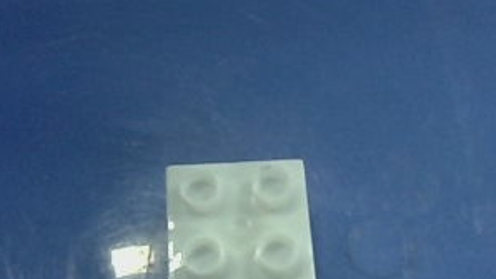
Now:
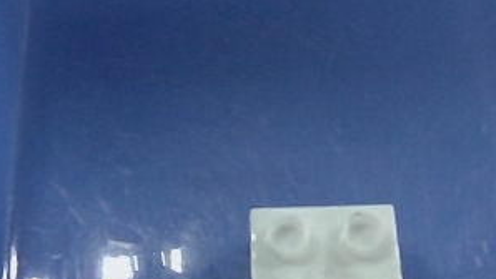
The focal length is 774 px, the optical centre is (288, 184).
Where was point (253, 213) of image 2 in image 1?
[170, 170]
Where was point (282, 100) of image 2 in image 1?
[206, 63]
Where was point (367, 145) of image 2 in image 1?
[286, 105]
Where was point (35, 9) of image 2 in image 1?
out of view
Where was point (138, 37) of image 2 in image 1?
[68, 4]
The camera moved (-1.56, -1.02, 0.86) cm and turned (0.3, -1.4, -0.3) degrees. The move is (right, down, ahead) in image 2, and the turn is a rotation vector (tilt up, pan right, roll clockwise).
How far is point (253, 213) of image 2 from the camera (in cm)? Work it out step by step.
Same point in image 1: (170, 170)
Lens distortion: small
With the camera's turn undone = (170, 170) rotated by (-0.3, 1.4, 0.3) degrees = (189, 174)
Parallax in x = 189 − 253 = -64 px
Pixels from centre = 189 − 288 = -99 px
Depth = (focal length × move right − pixels from centre × move ahead) ÷ parallax = (774 × (-1.56) − (-99) × 0.86) ÷ (-64) = (-1207.44 − (-85.14)) ÷ (-64) = -1122.3 ÷ (-64) = 17.5 cm
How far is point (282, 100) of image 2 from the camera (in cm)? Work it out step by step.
Same point in image 1: (206, 63)
Lens distortion: small
With the camera's turn undone = (206, 63) rotated by (-0.3, 1.4, 0.3) degrees = (226, 67)
Parallax in x = 226 − 282 = -56 px
Pixels from centre = 226 − 288 = -62 px
Depth = (focal length × move right − pixels from centre × move ahead) ÷ parallax = (774 × (-1.56) − (-62) × 0.86) ÷ (-56) = (-1207.44 − (-53.32)) ÷ (-56) = -1154.12 ÷ (-56) = 20.6 cm
